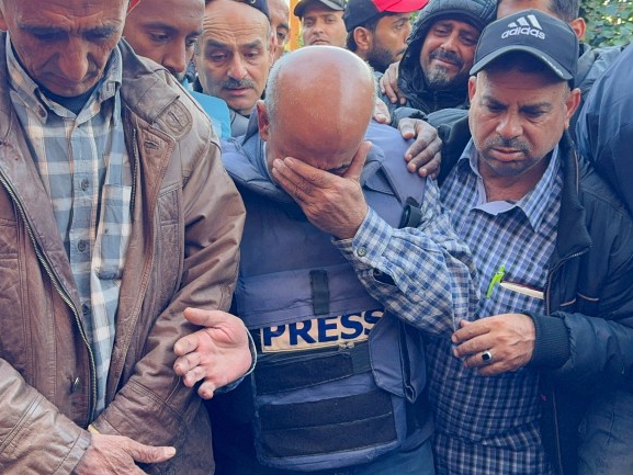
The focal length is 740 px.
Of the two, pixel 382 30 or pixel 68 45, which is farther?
pixel 382 30

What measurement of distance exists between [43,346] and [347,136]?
0.97 metres

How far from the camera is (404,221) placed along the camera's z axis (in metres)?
2.32

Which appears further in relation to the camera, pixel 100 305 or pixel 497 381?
pixel 497 381

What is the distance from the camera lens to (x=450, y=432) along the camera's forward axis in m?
2.55

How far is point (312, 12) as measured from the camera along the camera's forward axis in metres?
5.60

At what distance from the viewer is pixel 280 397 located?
2199 millimetres

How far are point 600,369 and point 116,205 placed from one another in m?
1.52

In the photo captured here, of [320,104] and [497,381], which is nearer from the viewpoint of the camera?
[320,104]

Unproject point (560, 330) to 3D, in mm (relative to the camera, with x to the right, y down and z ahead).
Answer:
(737, 283, 2291)

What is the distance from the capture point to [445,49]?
3.57 metres

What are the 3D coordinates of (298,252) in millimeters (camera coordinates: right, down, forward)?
(-53, 46, 2229)

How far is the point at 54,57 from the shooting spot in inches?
67.9

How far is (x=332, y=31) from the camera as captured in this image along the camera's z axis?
560cm

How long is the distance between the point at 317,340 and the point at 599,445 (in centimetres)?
104

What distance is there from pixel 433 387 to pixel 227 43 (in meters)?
1.72

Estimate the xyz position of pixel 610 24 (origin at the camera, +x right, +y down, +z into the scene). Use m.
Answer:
(2.43, -1.76, 6.28)

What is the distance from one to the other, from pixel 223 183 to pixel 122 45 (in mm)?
471

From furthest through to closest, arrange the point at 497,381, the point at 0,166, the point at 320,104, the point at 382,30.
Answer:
the point at 382,30 > the point at 497,381 > the point at 320,104 > the point at 0,166

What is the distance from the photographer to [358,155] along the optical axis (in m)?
2.16

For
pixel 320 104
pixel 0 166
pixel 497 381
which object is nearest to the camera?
pixel 0 166

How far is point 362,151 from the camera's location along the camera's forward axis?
216cm

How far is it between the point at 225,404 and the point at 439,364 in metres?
0.74
